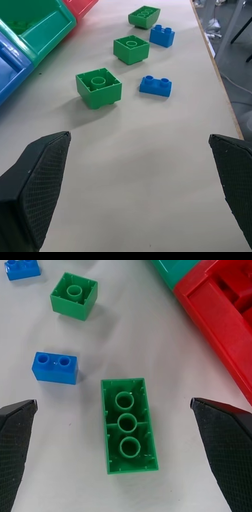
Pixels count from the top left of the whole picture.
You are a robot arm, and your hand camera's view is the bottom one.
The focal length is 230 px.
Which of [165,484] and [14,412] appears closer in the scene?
[14,412]

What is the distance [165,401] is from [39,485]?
0.366 feet

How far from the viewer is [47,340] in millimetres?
200

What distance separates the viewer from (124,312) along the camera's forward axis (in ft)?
0.729

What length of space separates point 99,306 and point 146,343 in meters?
0.061

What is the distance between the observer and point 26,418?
8.8 centimetres

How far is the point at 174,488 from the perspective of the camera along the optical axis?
0.521 ft

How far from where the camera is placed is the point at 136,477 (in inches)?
6.23

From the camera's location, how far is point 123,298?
0.754 feet

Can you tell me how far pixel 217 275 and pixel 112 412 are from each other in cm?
14.2

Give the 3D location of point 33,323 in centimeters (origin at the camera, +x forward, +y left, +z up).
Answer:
(20.6, 8.7, 5.9)

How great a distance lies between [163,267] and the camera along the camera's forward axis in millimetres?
211

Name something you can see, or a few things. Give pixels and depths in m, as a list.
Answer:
- longer green block (128, 425): 0.168 m

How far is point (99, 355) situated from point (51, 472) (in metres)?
0.103

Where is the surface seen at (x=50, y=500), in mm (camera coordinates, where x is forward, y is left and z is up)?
(147, 51, -77)

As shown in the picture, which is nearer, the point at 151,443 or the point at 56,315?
the point at 151,443

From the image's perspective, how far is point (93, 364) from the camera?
195mm

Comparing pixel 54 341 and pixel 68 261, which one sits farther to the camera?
pixel 68 261
